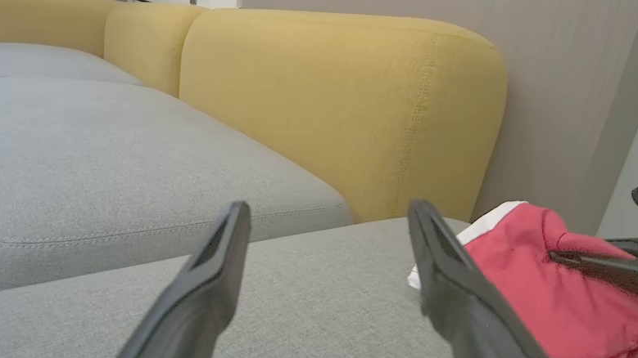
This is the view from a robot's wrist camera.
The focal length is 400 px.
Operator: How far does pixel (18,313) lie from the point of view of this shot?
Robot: 27 cm
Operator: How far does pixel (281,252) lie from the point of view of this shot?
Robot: 42 cm
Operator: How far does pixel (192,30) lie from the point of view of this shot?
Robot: 144 cm
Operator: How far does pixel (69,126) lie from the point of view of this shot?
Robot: 74 cm
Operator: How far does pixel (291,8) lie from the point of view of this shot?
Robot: 149 cm
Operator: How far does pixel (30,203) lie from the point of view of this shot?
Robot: 47 cm
